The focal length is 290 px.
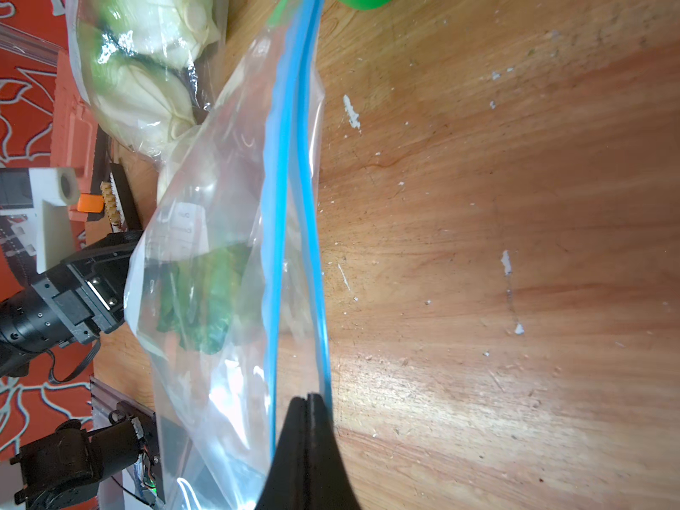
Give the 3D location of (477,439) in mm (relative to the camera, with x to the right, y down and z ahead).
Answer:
(78, 100, 179)

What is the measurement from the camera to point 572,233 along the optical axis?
0.500 ft

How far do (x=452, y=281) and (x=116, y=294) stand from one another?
0.858ft

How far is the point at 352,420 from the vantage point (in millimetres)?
226

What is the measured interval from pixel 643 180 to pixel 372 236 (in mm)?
131

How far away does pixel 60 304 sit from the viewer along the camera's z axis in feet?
0.671

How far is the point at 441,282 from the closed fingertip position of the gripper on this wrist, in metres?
0.120

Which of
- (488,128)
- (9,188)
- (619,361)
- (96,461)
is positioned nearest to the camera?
(619,361)

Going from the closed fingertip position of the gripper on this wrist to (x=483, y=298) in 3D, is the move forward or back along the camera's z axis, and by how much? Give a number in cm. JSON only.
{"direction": "forward", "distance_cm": 7.9}

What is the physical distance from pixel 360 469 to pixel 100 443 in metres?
0.425

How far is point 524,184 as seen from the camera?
162mm

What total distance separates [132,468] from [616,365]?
67.6cm

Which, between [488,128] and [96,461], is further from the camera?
[96,461]

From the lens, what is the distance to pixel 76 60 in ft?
0.901

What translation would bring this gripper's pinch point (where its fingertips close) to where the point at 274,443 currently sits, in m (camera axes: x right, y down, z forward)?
(-0.024, 0.041, 0.050)

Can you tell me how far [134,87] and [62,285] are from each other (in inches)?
7.33

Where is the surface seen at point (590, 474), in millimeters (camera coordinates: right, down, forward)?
(118, 97, 153)

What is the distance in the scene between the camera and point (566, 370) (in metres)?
0.156

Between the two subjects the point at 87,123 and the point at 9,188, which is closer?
the point at 9,188

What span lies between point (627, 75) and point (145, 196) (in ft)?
1.702

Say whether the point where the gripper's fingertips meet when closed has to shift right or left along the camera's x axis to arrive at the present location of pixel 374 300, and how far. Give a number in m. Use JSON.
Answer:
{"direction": "right", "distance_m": 0.034}

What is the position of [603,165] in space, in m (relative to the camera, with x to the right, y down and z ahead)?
(0.119, -0.039, 0.145)

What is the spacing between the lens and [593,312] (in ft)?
0.491

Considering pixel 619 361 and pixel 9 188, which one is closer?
pixel 619 361

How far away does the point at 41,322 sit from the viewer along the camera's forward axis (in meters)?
0.214

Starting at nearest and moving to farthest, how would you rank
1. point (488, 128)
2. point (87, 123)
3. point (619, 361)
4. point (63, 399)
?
point (619, 361) → point (488, 128) → point (87, 123) → point (63, 399)

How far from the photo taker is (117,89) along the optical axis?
0.260 meters
